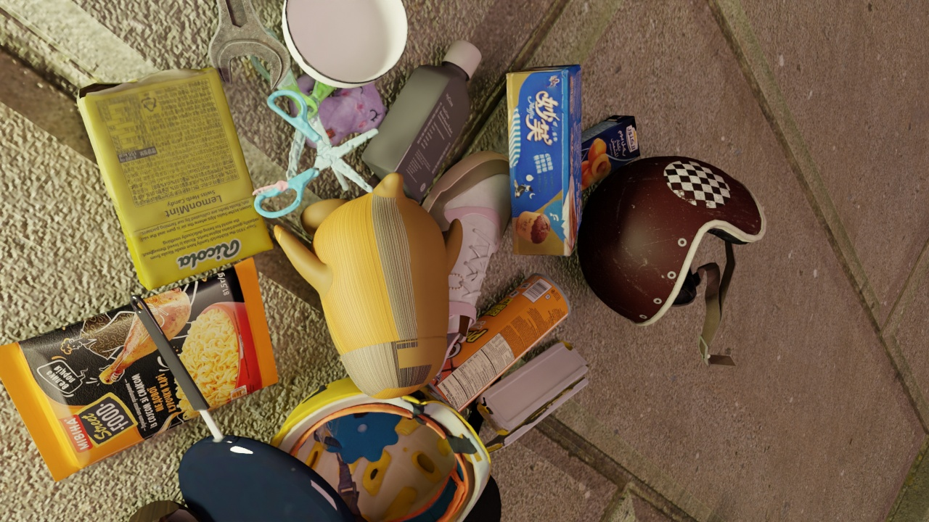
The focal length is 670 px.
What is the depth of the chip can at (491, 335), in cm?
85.3
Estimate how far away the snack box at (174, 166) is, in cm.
60.2
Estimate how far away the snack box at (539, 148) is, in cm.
79.0
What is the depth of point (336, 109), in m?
0.663
